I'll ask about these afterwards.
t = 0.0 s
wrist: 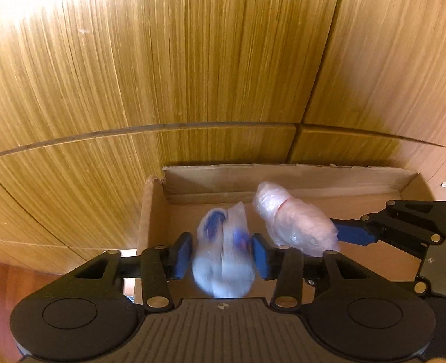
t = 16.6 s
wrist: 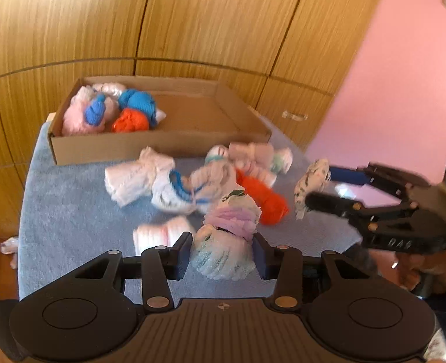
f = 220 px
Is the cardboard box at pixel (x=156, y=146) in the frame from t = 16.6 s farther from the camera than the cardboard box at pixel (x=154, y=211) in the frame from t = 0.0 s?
yes
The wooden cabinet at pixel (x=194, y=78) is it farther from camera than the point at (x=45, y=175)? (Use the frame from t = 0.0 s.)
no
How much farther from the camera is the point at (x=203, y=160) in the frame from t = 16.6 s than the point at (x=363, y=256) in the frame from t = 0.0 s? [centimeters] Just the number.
14.2
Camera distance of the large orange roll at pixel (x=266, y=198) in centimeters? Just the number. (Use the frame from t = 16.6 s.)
25.8
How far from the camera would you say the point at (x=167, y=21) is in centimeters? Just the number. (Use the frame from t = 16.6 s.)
31.7
